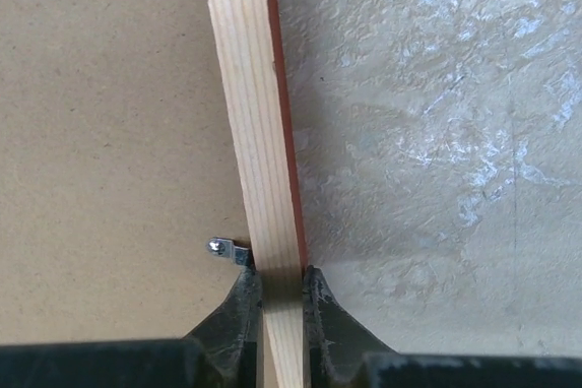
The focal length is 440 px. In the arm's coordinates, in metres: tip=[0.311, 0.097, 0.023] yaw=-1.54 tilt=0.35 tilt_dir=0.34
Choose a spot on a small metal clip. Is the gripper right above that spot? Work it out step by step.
Small metal clip: pixel (225, 248)
Spot straight below the gripper: (289, 260)
Error right in the picture ~ -0.023 m
Error up in the picture ~ 0.004 m
Picture right, in the arm's axes = (cos(yaw), sin(yaw)) = (cos(-1.54), sin(-1.54)) = (0.031, -1.000)
Picture up, in the arm's axes = (-sin(yaw), cos(yaw)) = (1.000, 0.031)
Move = error right * picture right + error up * picture up = -0.023 * (0.031, -1.000) + 0.004 * (1.000, 0.031) = (0.003, 0.023) m
Goal = tip + move = (0.311, 0.097) + (0.003, 0.023) = (0.314, 0.120) m
Length of the move = sqrt(0.003**2 + 0.023**2) = 0.023 m
Lined up (within 0.02 m)? 0.023 >= 0.02, so no
